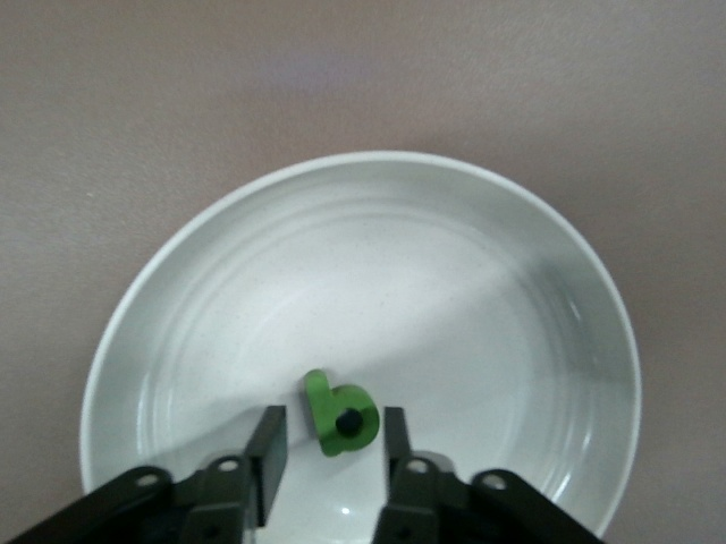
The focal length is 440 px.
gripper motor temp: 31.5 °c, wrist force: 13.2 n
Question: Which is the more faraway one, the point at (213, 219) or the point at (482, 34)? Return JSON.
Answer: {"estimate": "point at (482, 34)"}

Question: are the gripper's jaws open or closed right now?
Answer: the jaws are open.

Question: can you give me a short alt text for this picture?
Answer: a robot gripper reaches over a round white dish towards a small letter-shaped piece.

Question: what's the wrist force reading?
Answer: the wrist force is 13.2 n.

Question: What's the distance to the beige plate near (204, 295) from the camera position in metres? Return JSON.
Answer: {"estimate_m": 0.153}

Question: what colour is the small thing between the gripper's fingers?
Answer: it's green.

